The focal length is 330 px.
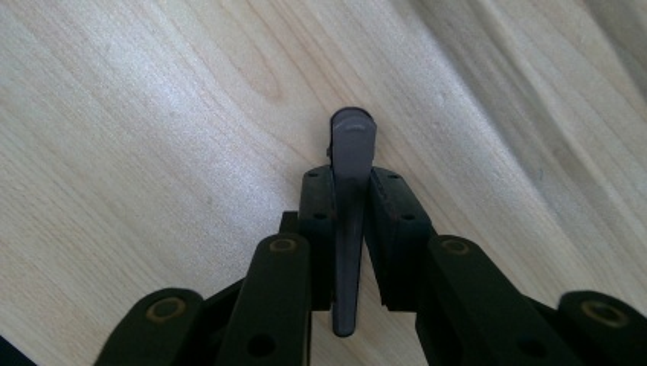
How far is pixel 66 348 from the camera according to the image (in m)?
0.122

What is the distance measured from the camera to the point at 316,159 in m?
0.105

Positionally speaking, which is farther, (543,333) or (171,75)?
(171,75)

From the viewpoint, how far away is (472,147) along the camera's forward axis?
4.19 inches

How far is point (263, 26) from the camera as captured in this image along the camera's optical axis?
0.325 feet

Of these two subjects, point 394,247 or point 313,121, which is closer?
point 394,247

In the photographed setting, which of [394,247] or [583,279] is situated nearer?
[394,247]

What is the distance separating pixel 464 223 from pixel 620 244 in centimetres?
5.5

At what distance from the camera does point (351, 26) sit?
9.9 centimetres

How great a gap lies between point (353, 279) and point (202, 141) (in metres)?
0.064

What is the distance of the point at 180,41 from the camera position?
0.100 m

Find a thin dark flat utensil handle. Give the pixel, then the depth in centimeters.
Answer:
(350, 199), 9.2 centimeters

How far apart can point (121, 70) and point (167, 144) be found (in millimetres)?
26

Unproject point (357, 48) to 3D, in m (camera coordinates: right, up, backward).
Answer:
(0.011, 0.041, -0.100)

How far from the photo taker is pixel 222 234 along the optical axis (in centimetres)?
11.3

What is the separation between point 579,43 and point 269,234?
114mm

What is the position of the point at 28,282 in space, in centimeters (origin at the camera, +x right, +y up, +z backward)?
(-10.4, -3.5, -11.6)

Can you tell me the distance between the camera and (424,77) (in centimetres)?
10.2
